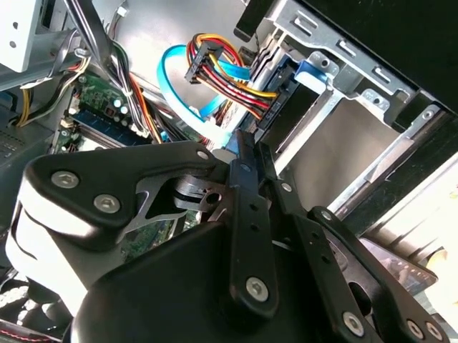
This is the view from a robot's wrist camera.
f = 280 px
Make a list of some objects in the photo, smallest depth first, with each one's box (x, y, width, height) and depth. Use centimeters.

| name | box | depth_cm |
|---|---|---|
| black power connector | [185, 41, 38, 43] | 14.6 |
| multicolored wire bundle | [187, 34, 90, 85] | 15.0 |
| multicolored wire bundle | [110, 41, 52, 103] | 23.5 |
| multicolored wire bundle | [9, 57, 81, 70] | 30.4 |
| green circuit board | [79, 74, 48, 42] | 30.4 |
| green circuit board | [51, 125, 30, 29] | 33.3 |
| green circuit board | [122, 222, 50, 40] | 41.0 |

